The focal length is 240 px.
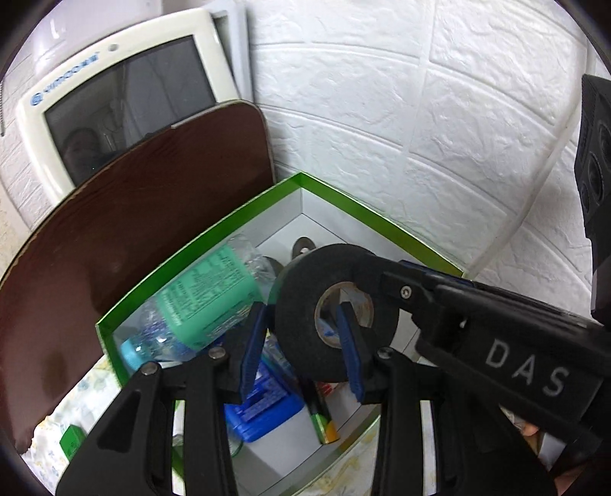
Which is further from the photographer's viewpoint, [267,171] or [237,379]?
[267,171]

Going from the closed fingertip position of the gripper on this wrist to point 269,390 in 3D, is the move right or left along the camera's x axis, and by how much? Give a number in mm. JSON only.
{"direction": "left", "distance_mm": 27}

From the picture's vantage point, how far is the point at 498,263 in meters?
0.16

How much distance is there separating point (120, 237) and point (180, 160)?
84 mm

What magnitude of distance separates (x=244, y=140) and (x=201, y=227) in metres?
0.10

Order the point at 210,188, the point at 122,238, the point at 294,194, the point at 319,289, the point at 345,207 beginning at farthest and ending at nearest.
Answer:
the point at 294,194, the point at 345,207, the point at 210,188, the point at 122,238, the point at 319,289

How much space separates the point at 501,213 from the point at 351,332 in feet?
0.50

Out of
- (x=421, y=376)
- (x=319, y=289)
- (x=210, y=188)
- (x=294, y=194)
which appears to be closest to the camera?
(x=421, y=376)

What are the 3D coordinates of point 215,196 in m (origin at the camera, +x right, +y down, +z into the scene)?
(-0.090, -0.053, 0.217)

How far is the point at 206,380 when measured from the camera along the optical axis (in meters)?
0.06

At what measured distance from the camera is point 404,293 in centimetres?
8.5

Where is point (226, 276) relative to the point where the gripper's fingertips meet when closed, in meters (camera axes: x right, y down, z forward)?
(-0.067, -0.012, 0.058)

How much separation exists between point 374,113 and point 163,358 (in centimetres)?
27.2

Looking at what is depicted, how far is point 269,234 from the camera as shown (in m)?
0.29

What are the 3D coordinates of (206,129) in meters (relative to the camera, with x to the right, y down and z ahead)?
(-0.086, -0.104, 0.169)

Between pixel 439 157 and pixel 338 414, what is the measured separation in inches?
9.38

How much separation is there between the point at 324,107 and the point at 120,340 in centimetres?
30.1

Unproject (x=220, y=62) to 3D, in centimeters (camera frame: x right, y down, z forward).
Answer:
(-9.1, -20.0, 17.7)

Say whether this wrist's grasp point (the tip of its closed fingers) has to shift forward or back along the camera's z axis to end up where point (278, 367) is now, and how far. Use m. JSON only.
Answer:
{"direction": "forward", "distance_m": 0.036}

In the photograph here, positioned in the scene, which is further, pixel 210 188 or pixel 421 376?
pixel 210 188

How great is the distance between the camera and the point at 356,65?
0.458 feet

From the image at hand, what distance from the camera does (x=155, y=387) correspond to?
5.5 cm

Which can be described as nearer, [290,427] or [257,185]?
[290,427]

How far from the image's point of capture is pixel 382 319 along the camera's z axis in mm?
128

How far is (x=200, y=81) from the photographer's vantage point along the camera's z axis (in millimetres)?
174

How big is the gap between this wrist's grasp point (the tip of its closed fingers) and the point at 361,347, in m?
0.05

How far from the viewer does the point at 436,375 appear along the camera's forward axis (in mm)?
64
